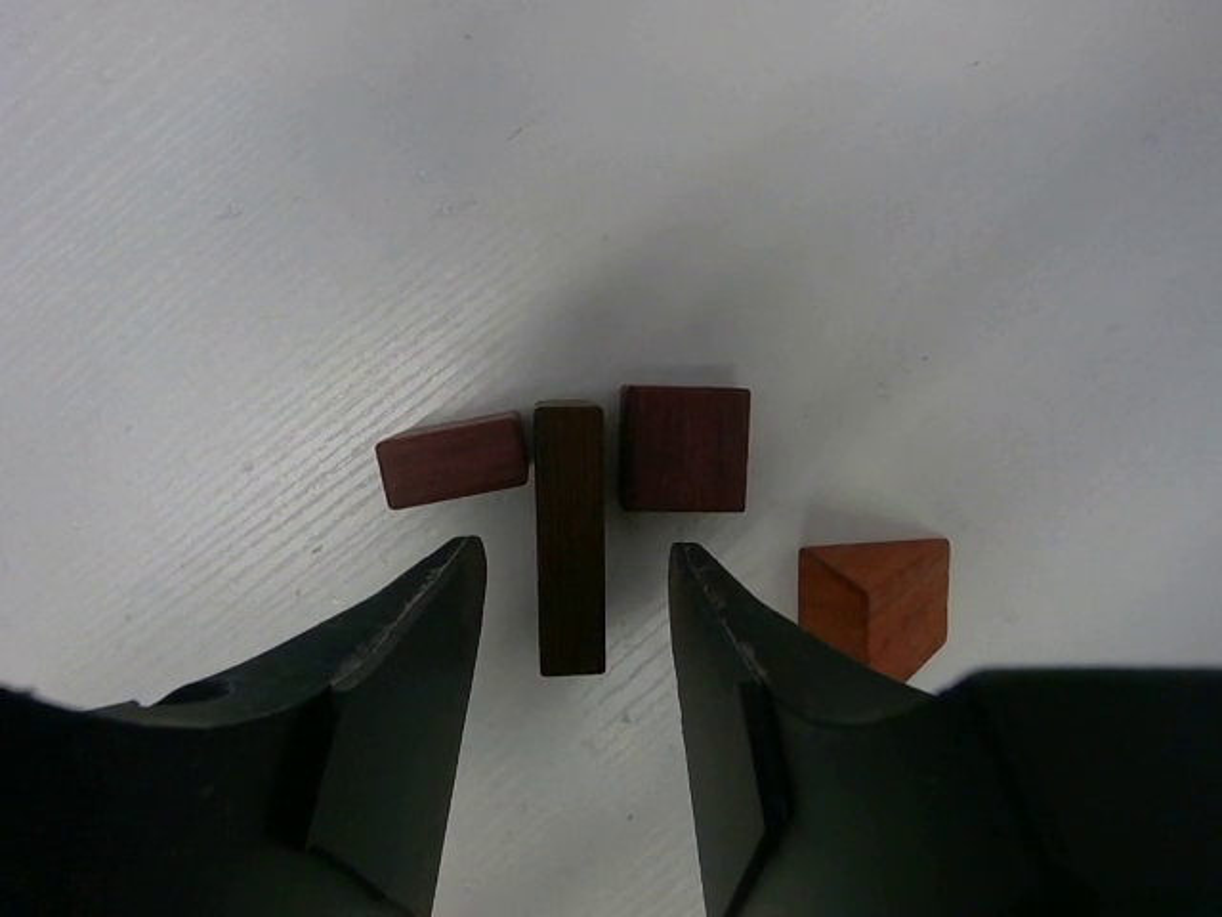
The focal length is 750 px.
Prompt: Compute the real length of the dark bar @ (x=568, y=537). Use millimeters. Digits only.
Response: 58

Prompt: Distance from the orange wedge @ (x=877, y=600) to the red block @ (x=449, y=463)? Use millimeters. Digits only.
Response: 95

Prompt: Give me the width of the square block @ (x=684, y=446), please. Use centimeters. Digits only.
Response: 3.0

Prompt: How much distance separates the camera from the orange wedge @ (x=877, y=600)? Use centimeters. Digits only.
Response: 15.9

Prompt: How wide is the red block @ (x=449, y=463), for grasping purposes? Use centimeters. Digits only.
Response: 1.5

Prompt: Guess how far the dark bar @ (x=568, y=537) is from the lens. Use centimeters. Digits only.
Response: 15.8

